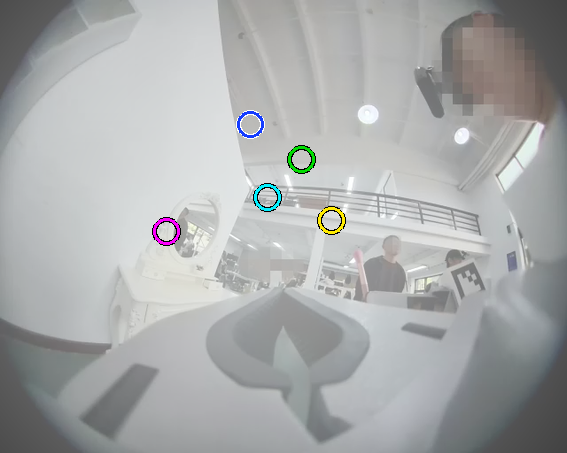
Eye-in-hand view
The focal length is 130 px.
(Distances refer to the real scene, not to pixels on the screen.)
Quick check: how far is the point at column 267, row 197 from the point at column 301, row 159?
Measured in 3D, the distance from the point at column 267, row 197 to the point at column 301, row 159 is 6.1 feet.
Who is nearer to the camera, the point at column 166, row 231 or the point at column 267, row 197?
Of the point at column 166, row 231 and the point at column 267, row 197, the camera is closer to the point at column 166, row 231.
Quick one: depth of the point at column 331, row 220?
In camera coordinates, the point at column 331, row 220 has a depth of 10.5 feet.
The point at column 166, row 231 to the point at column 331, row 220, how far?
The segment joining the point at column 166, row 231 and the point at column 331, row 220 has a length of 10.4 feet.
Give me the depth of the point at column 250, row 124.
The depth at the point at column 250, row 124 is 14.0 feet.
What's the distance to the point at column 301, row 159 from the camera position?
The camera sees the point at column 301, row 159 at a depth of 14.8 feet.
